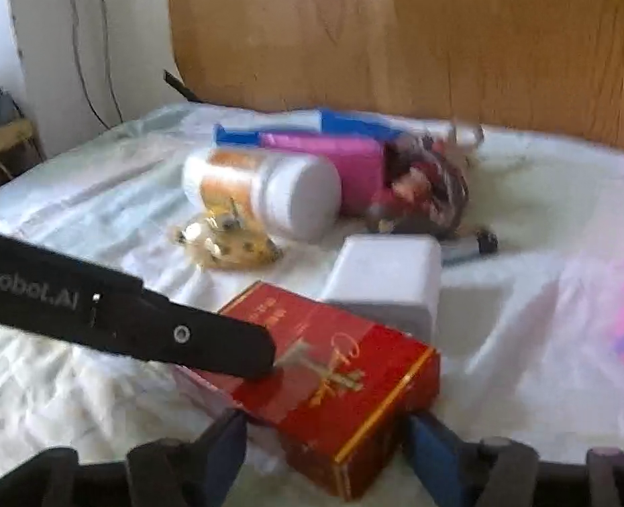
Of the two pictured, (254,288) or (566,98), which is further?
(566,98)

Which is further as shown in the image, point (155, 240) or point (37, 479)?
point (155, 240)

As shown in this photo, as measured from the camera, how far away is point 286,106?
62.1 cm

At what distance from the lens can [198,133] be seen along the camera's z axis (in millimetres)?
611

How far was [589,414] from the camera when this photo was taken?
0.16 metres

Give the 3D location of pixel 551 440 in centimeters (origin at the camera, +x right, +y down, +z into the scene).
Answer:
(8.3, 6.3, 14.9)

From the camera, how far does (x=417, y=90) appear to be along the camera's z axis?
0.51m

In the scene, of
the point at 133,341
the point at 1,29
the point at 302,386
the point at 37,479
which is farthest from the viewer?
the point at 1,29

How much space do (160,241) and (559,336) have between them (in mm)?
257

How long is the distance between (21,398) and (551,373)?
23.8cm

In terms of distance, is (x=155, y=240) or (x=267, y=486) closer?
(x=267, y=486)

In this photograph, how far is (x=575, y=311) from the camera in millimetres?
211

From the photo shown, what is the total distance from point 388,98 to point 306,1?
0.495 feet

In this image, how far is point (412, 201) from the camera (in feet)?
0.94

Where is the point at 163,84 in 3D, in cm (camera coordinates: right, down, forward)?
(-23.6, -27.2, 74.2)

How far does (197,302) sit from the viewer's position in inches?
10.21

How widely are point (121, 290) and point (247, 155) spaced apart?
22.7 centimetres

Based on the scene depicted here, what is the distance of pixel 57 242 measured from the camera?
1.163 ft

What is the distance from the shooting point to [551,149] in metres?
0.41

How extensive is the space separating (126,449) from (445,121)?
46.1cm

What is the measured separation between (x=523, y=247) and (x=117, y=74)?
0.76 meters

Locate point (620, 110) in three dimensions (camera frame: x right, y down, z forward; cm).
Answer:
(29.2, -14.5, 39.8)

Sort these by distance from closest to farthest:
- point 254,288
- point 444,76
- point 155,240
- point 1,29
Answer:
point 254,288, point 155,240, point 444,76, point 1,29
